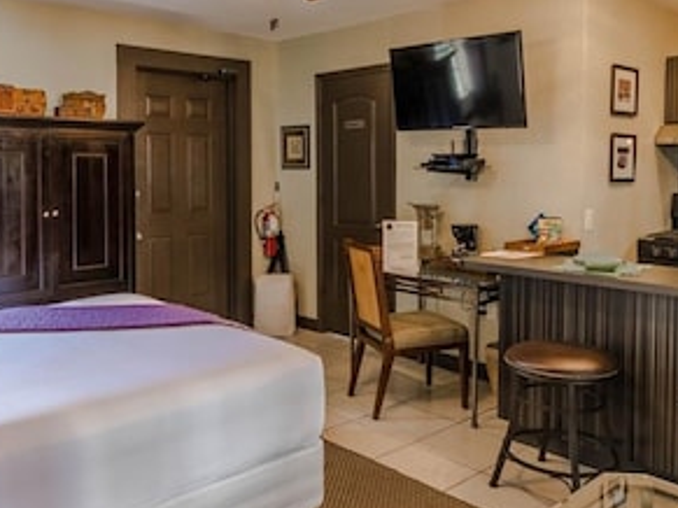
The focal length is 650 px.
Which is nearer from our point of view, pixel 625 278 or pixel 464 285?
pixel 625 278

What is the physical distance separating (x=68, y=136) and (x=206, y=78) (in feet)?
5.40

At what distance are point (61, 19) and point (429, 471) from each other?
12.1 ft

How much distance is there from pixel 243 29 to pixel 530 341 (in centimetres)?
343

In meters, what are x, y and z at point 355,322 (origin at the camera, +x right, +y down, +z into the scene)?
(0.09, 0.42, 4.15)

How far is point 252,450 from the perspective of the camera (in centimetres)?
228

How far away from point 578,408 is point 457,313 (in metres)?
1.82

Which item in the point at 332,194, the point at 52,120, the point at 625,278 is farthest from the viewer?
the point at 332,194

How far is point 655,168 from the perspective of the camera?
4674 millimetres

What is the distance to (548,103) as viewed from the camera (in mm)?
4019

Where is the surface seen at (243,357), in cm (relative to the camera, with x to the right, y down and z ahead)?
(-35, 37, 238)

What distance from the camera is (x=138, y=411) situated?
199 cm

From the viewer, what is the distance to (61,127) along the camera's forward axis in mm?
3843

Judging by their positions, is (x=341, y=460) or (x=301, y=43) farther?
(x=301, y=43)

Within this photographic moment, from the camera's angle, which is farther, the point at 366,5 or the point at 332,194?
the point at 332,194

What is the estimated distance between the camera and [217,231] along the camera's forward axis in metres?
5.46

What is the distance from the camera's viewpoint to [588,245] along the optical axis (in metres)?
4.05

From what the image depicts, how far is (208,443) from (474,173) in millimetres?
2845

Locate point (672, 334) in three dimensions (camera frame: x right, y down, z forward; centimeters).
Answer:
(143, 33, 293)

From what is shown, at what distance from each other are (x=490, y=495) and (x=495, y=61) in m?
2.43

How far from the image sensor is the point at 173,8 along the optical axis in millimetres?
4392

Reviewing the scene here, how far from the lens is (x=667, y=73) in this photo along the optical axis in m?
4.64

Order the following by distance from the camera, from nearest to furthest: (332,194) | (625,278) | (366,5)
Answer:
(625,278) < (366,5) < (332,194)
